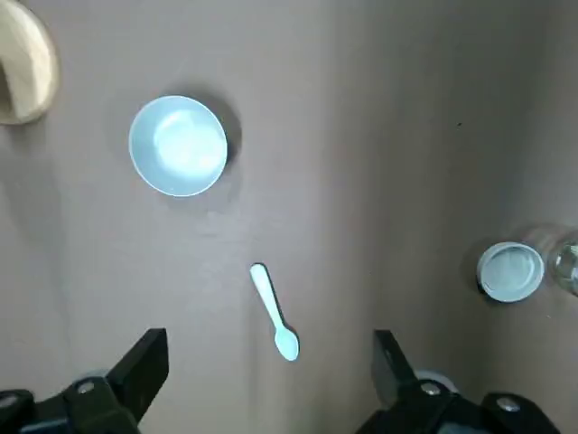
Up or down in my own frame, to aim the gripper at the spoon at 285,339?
down

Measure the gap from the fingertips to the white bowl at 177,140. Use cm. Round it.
37

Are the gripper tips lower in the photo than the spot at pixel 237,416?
no

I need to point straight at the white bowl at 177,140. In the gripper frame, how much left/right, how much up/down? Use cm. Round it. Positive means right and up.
[-14, 12]

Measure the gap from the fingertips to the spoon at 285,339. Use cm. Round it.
39

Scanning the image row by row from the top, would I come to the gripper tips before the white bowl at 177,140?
no

